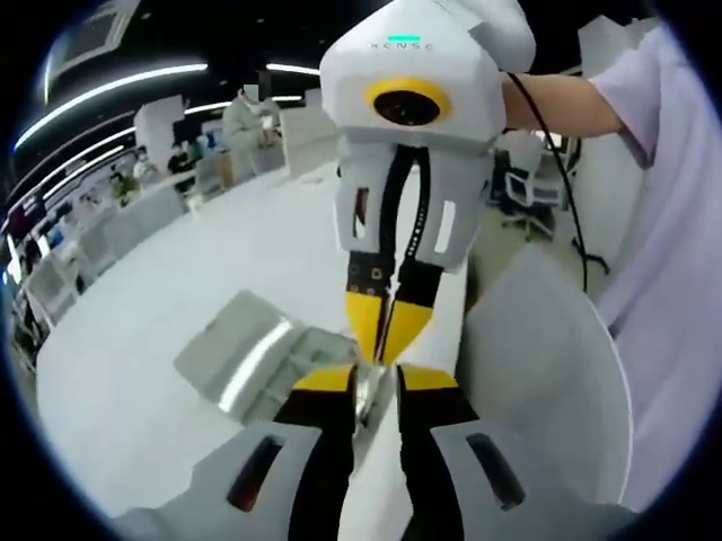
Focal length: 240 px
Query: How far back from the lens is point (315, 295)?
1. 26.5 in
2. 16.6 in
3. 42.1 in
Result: 2. 16.6 in
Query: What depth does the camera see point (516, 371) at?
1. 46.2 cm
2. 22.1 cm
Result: 2. 22.1 cm
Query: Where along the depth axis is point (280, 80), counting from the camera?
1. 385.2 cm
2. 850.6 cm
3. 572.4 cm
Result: 1. 385.2 cm
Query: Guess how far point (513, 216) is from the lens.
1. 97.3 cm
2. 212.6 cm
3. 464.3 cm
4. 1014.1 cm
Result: 2. 212.6 cm
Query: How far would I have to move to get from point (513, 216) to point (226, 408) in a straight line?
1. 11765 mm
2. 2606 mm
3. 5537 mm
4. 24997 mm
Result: 2. 2606 mm
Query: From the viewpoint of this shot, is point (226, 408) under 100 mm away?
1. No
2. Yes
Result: 1. No
